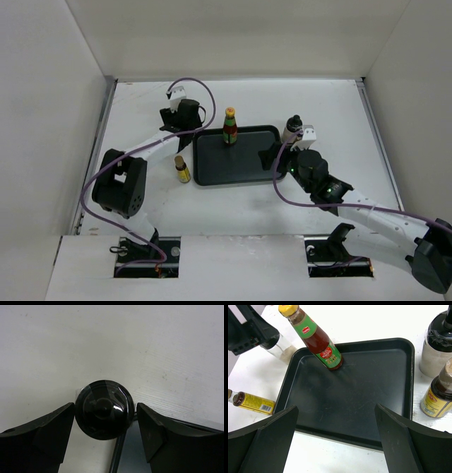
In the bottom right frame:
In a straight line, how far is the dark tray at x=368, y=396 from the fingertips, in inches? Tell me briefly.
About 6.8in straight-line.
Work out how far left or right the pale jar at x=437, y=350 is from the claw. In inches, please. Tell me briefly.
Estimate: 5.8in right.
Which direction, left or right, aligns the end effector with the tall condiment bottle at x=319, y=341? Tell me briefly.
Going by the photo, left.
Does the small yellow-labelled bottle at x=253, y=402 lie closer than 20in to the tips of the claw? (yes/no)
Yes
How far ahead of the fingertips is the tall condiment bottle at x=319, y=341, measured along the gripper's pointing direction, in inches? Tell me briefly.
About 6.9in.
